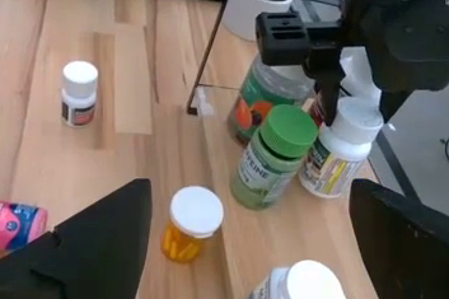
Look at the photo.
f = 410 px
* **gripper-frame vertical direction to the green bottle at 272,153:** down
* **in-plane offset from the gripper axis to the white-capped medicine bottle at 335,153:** 4 inches to the right / 4 inches down
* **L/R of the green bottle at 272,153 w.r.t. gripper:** right
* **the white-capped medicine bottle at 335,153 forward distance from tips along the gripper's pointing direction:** 10 inches
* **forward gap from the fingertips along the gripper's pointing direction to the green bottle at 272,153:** 8 inches
